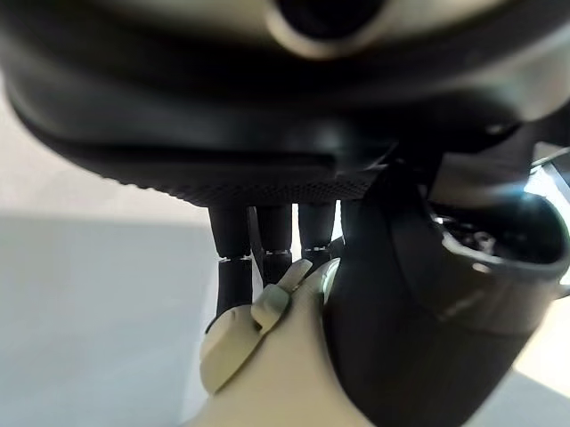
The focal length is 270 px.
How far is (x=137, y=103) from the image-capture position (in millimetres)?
51

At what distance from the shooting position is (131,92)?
49 mm

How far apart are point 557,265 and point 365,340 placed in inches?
1.67

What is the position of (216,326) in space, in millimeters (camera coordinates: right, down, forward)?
(-28, 35, 94)

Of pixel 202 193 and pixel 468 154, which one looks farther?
pixel 202 193

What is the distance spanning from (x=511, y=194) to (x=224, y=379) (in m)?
0.09

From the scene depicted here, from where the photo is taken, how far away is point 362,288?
0.07 meters

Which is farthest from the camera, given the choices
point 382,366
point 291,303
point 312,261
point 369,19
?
point 312,261

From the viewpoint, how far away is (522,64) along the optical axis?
0.04 m

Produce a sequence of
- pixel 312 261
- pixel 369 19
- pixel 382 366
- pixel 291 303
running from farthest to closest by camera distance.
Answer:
1. pixel 312 261
2. pixel 291 303
3. pixel 382 366
4. pixel 369 19

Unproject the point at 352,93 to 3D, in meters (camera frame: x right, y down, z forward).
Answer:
(0.010, -0.024, 0.050)

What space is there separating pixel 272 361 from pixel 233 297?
51mm

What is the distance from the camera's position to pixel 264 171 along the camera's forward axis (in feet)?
0.22

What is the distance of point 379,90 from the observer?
0.05 meters

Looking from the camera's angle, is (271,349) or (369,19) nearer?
(369,19)

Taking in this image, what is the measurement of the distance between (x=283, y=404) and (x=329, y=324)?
0.93 inches

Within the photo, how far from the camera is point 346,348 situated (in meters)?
0.07

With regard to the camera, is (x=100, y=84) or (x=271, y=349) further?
(x=271, y=349)

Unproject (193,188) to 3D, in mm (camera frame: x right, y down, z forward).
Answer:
(-29, -10, 76)

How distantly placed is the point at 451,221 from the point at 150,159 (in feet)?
0.23

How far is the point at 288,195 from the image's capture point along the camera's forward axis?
3.31 inches

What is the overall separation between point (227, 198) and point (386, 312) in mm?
56

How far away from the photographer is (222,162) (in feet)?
0.21
